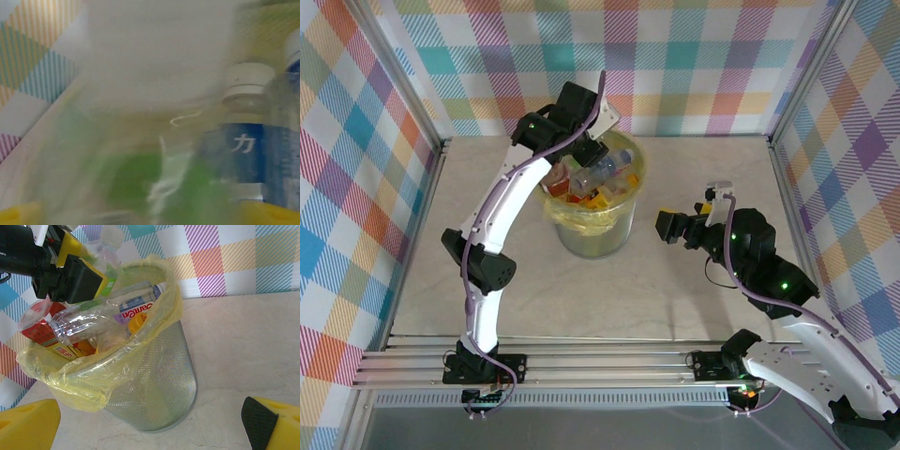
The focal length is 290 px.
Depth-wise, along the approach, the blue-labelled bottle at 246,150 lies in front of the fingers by six centimetres.
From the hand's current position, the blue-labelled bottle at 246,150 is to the right.
